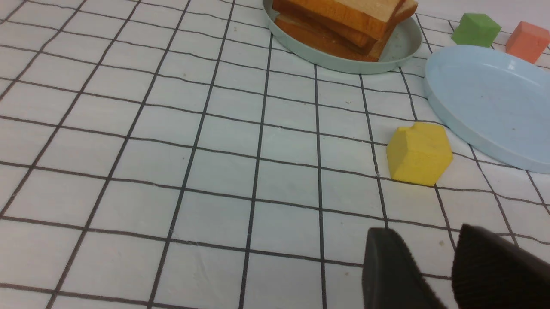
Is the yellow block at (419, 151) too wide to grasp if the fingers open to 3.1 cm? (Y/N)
Y
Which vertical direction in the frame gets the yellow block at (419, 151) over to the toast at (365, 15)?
up
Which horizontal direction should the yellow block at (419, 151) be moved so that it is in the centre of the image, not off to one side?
left
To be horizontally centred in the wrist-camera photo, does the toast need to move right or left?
left
